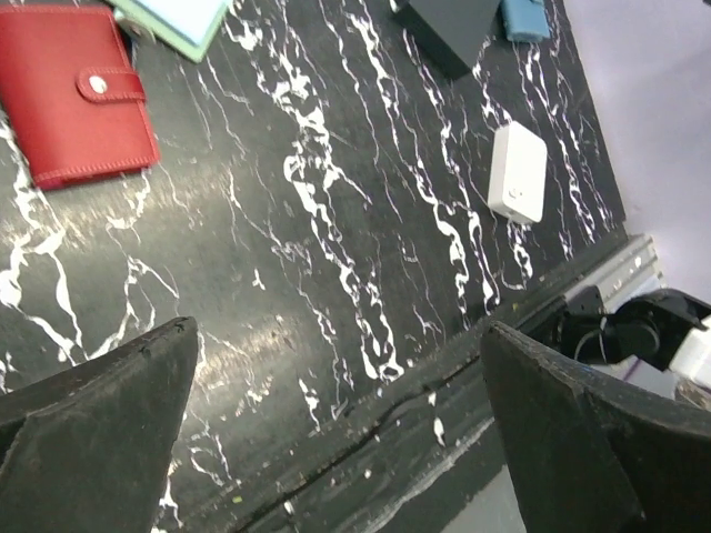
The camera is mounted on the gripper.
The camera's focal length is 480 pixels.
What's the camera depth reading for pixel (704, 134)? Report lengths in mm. 646 millimetres
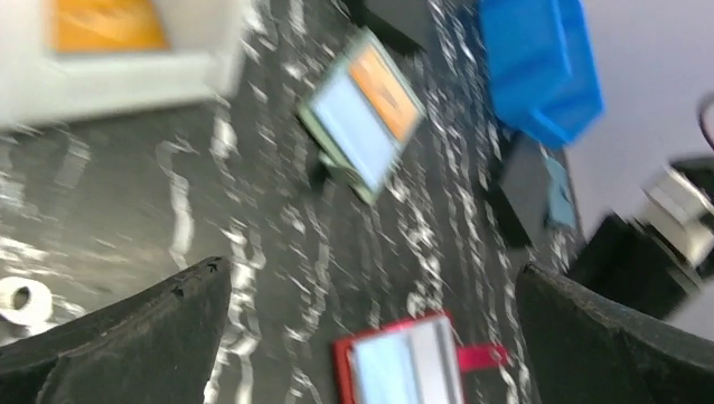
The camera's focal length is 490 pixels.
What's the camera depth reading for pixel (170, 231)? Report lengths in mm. 296 millimetres
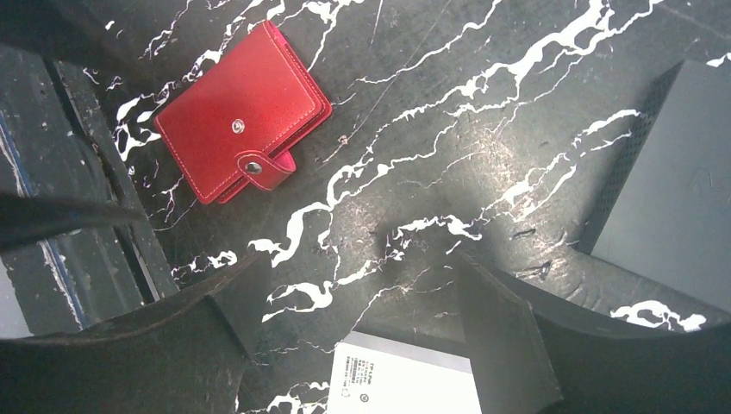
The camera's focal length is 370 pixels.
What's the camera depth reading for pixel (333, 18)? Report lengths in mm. 239 millimetres
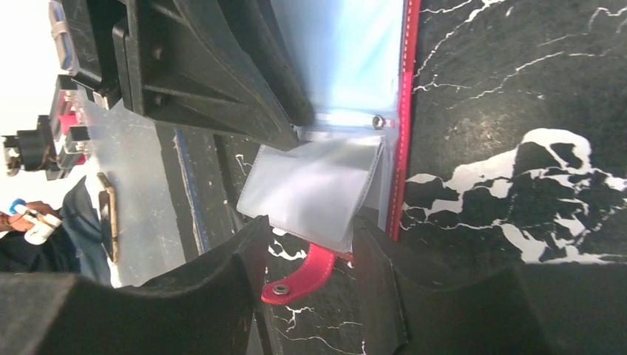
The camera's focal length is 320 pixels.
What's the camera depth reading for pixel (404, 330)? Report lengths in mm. 72 millimetres
